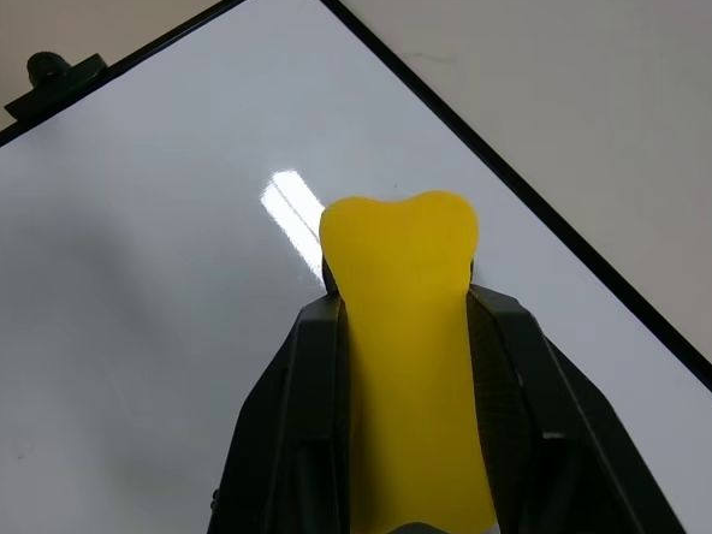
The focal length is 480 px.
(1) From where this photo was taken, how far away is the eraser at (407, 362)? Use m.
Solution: Estimated at 0.090 m.
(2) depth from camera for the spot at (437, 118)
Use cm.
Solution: Close to 14.3 cm.
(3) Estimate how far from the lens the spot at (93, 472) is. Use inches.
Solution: It's roughly 4.5 in from the lens.
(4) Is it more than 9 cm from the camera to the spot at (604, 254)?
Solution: yes
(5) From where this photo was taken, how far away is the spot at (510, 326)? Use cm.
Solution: Estimated at 7.6 cm.
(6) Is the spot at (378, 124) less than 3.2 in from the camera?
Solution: no
